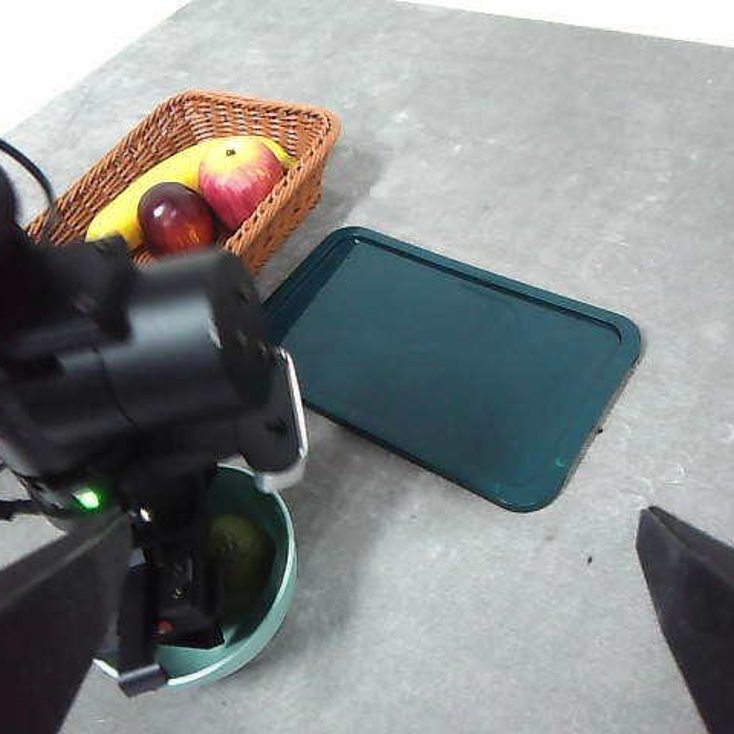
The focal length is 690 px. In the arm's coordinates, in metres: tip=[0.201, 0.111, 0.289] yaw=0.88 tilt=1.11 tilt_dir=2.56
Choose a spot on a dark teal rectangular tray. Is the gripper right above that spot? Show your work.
Dark teal rectangular tray: pixel (479, 373)
Going straight down, the gripper lands: below the picture
Error right in the picture: about 0.013 m
Error up in the picture: about 0.248 m
Picture right, in the arm's axes = (cos(yaw), sin(yaw)) = (cos(0.88), sin(0.88)) = (0.637, 0.771)
Picture up, in the arm's axes = (-sin(yaw), cos(yaw)) = (-0.771, 0.637)
Move = error right * picture right + error up * picture up = 0.013 * (0.637, 0.771) + 0.248 * (-0.771, 0.637) = (-0.183, 0.168) m
Target = tip + move = (0.201, 0.111) + (-0.183, 0.168) = (0.018, 0.279) m
Length of the move = sqrt((-0.183)^2 + 0.168^2) = 0.248 m
Lined up (within 0.02 m)? 0.248 >= 0.02, so no
